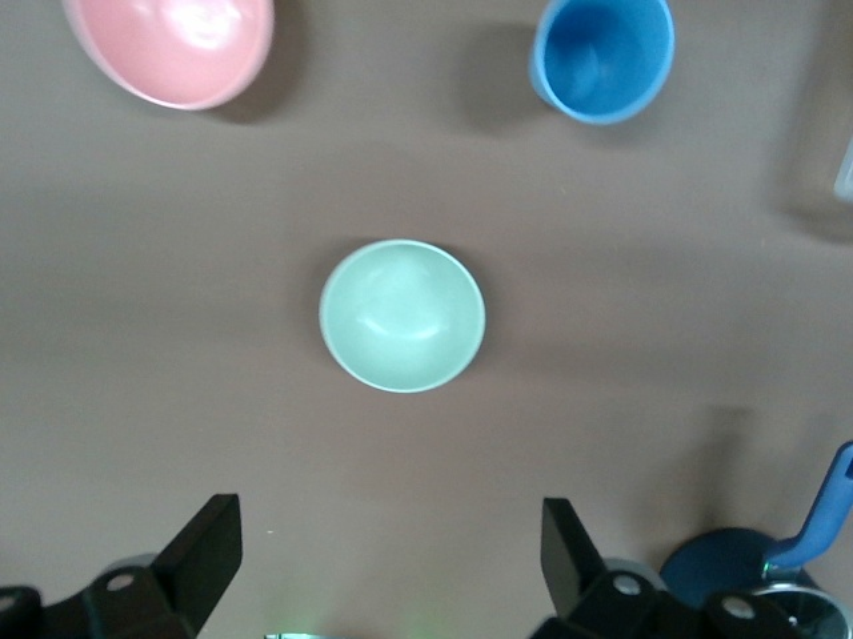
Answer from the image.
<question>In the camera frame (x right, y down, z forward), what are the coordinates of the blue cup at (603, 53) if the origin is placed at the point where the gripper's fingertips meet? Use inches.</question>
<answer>(5.7, -10.5, 9.1)</answer>
